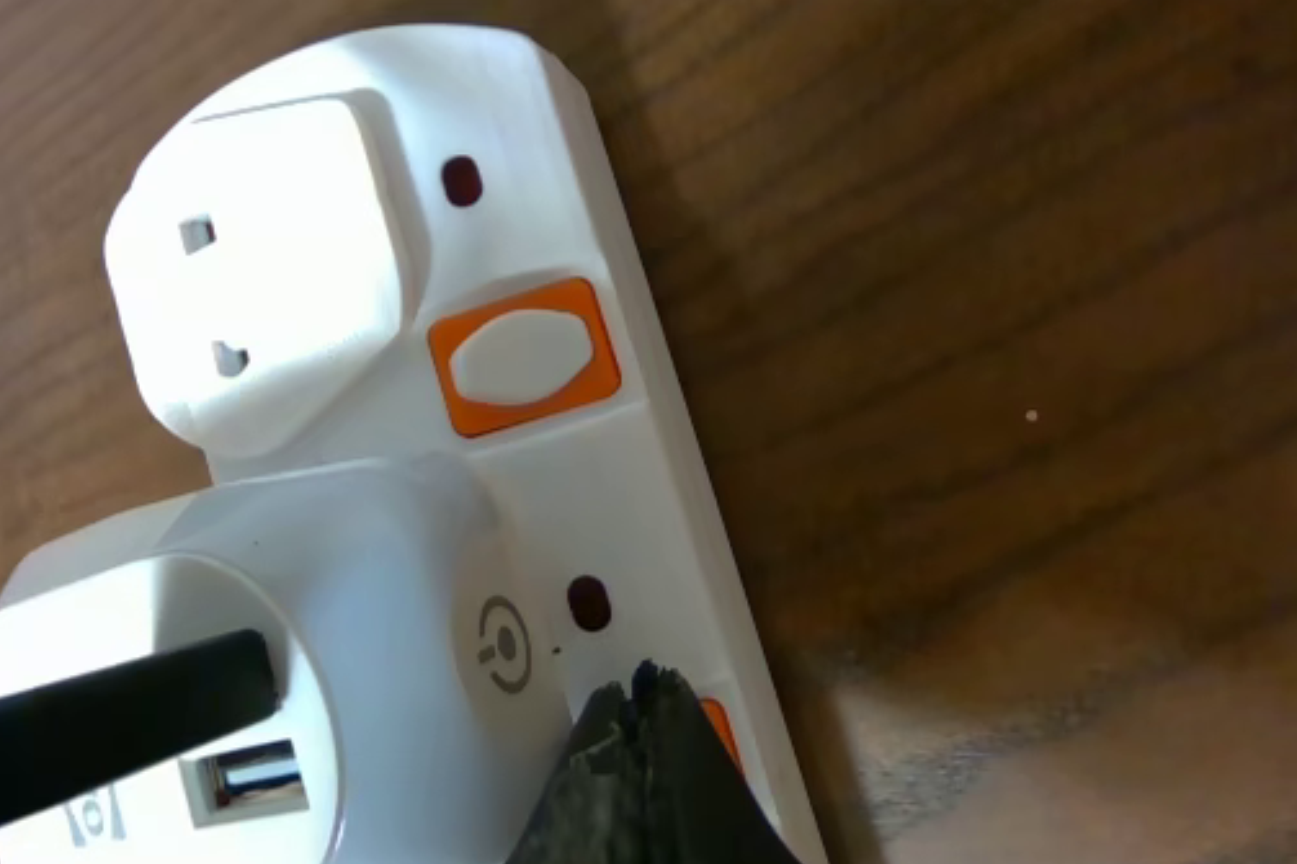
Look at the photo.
Input: Regardless of apparent size in the photo, which is smaller, the small white plug or the orange-rimmed switch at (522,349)?
Output: orange-rimmed switch
Input: Someone wants to drag the small white plug to the white adapter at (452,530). Do they drag it right or left in the picture?
Output: right
Input: Across the image, toward the orange-rimmed switch, which way does the small white plug need to go? Left or right?
Output: right
Input: Which way does the orange-rimmed switch have to go in the picture to reach the white adapter? Up or down?
Output: down
Input: Where is the small white plug vertically in the frame compared to the white adapter, up or down?
Output: up
